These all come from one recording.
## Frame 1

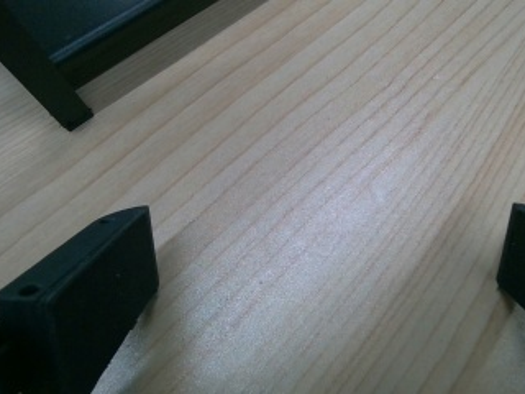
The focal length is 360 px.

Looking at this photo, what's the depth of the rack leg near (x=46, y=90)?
0.081m.
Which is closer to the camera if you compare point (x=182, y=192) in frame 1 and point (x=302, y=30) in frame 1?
Point (x=182, y=192) in frame 1.
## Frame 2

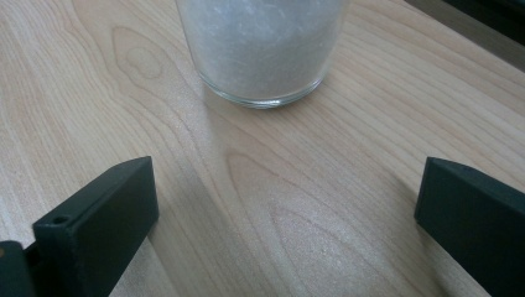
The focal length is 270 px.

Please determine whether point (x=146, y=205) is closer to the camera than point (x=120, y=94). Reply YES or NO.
YES.
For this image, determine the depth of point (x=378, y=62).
0.117m.
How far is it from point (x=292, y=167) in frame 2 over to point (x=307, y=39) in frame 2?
0.042m.
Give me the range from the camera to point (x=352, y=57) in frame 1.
0.098m.
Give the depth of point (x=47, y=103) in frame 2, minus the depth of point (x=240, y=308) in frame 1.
0.040m.
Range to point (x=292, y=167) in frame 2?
0.095m.
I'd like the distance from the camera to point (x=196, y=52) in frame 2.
0.086m.
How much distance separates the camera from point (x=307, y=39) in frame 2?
0.074m.
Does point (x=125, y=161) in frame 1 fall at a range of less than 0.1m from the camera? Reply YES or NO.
YES.
